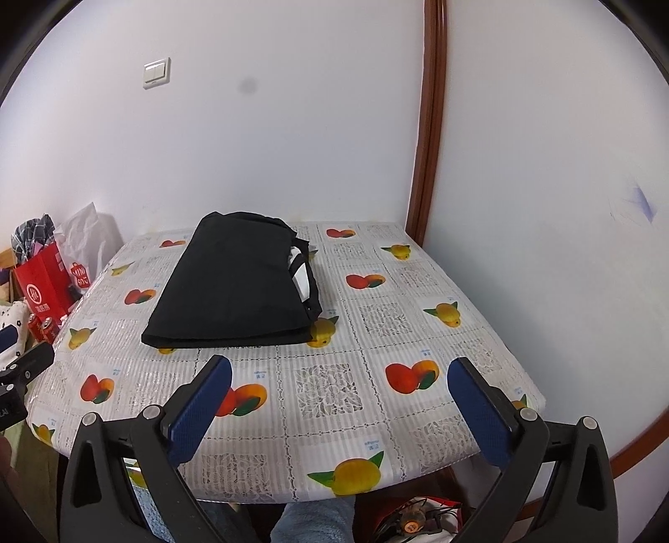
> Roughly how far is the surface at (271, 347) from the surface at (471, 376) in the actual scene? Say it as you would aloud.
thirty-three centimetres
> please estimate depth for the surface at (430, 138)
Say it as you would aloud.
sixty-four centimetres
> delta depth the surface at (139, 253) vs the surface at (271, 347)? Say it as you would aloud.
twenty centimetres
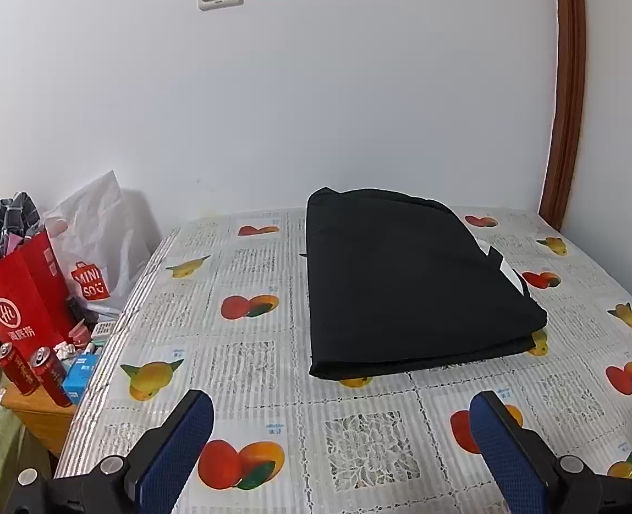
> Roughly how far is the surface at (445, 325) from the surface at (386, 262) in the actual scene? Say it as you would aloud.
thirteen centimetres
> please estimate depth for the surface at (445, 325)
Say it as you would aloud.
thirty-five centimetres
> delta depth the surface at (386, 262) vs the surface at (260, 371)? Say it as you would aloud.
eight centimetres
